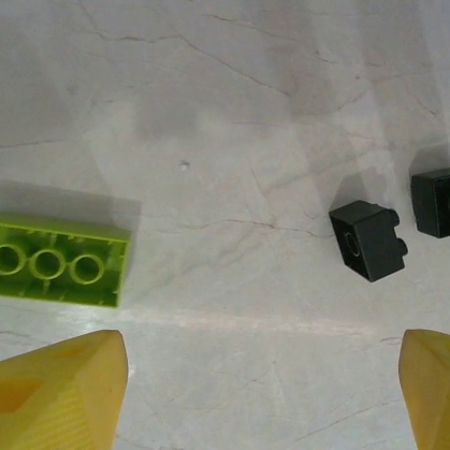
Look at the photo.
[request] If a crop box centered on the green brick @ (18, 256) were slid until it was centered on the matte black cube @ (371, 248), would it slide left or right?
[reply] right
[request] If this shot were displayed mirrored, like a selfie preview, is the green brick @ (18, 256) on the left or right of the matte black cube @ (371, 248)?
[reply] right
